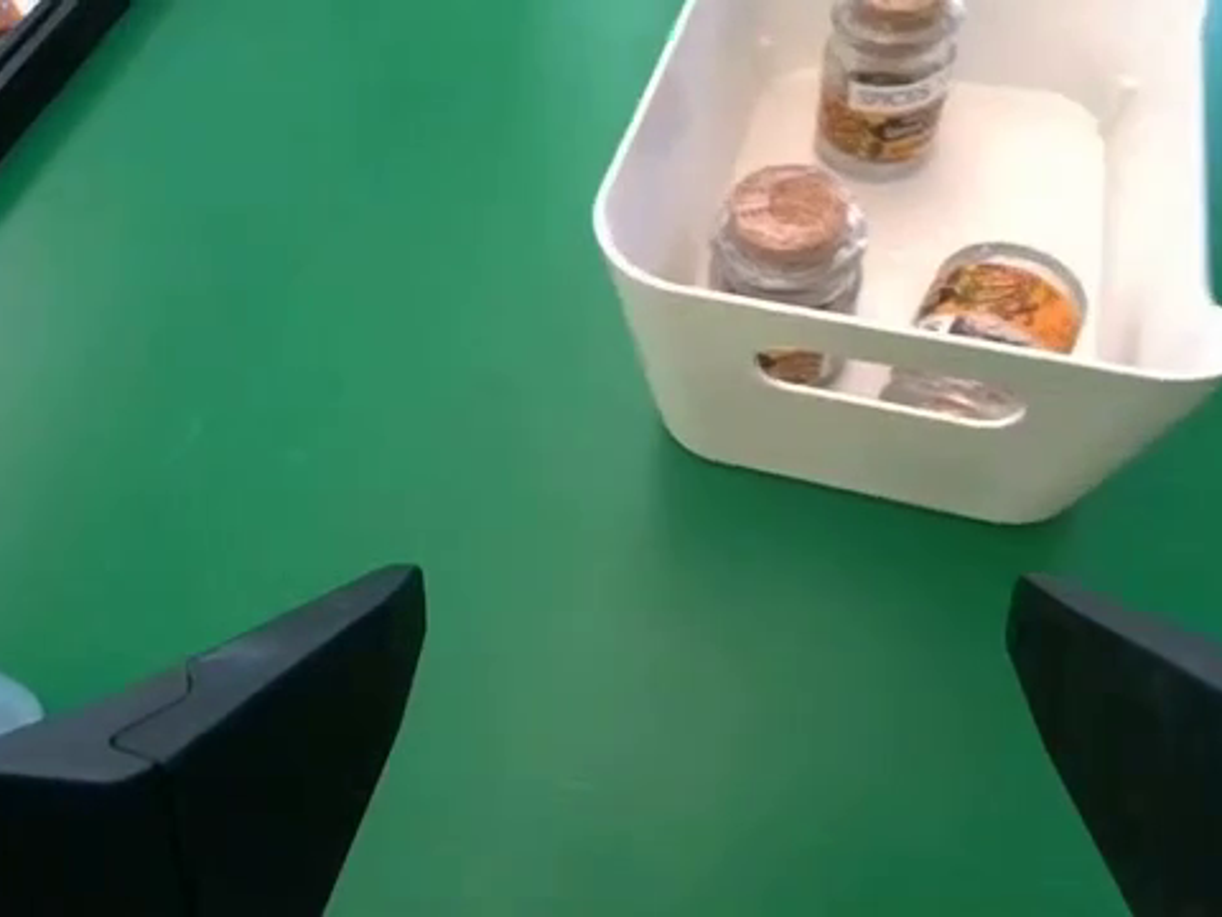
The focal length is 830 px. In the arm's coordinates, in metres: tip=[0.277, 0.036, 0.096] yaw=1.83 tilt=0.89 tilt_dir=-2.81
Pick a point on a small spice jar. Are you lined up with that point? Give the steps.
Small spice jar: at (892, 49)
Spot straight below the gripper: (725, 770)
Error right in the image ≈ 0.062 m
Error up in the image ≈ 0.195 m
Image right, in the arm's axes = (cos(yaw), sin(yaw)) = (cos(1.83), sin(1.83)) = (-0.256, 0.967)
Image up, in the arm's axes = (-sin(yaw), cos(yaw)) = (-0.967, -0.256)
Move = error right · image right + error up · image up = 0.062 · (-0.256, 0.967) + 0.195 · (-0.967, -0.256) = (-0.204, 0.010) m
Goal = tip + move = (0.277, 0.036) + (-0.204, 0.010) = (0.073, 0.046) m
Distance to move = √((-0.204)² + 0.010²) = 0.204 m
Lined up (within 0.02 m)? 0.204 ≥ 0.02, so no
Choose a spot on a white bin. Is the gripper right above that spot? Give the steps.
White bin: at (1067, 169)
Spot straight below the gripper: (725, 770)
Error right in the image ≈ 0.129 m
Error up in the image ≈ 0.192 m
Image right, in the arm's axes = (cos(yaw), sin(yaw)) = (cos(1.83), sin(1.83)) = (-0.256, 0.967)
Image up, in the arm's axes = (-sin(yaw), cos(yaw)) = (-0.967, -0.256)
Move = error right · image right + error up · image up = 0.129 · (-0.256, 0.967) + 0.192 · (-0.967, -0.256) = (-0.219, 0.076) m
Goal = tip + move = (0.277, 0.036) + (-0.219, 0.076) = (0.058, 0.112) m
Distance to move = √((-0.219)² + 0.076²) = 0.232 m
Lined up (within 0.02 m)? 0.232 ≥ 0.02, so no
